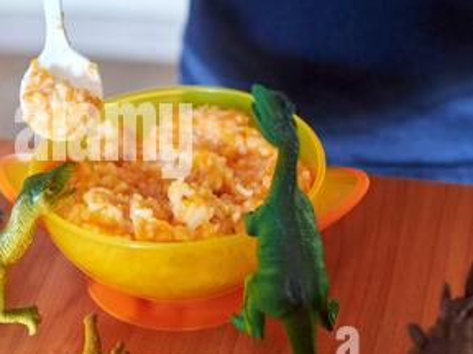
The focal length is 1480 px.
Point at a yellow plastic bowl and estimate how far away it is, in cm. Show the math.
Position in the image: (176, 258)
Edges: (61, 248), (367, 179)
Apparent span = √((367 - 61)² + (248 - 179)²) = 314 px
Actual span ≈ 13.8 cm
Depth = focal length · actual span / apparent span = 1480 · 13.8 / 314 = 65.0 cm
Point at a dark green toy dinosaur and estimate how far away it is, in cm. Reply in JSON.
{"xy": [284, 246], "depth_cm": 61.7}
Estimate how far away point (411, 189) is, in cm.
77.0
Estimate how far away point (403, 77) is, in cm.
84.0
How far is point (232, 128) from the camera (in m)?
0.713
